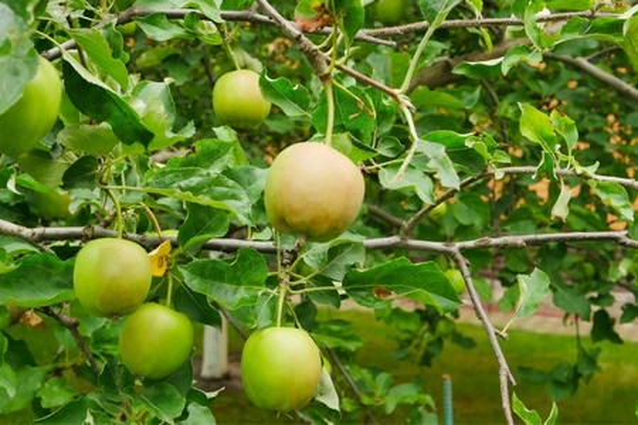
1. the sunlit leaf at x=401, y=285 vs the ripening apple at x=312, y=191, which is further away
the sunlit leaf
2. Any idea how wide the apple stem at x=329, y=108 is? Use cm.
0.4 centimetres
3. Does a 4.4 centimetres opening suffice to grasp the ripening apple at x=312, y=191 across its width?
nope
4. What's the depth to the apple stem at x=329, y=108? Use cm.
92.2 centimetres
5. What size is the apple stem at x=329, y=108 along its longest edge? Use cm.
4.3 centimetres
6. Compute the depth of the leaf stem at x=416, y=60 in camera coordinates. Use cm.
101.1 centimetres
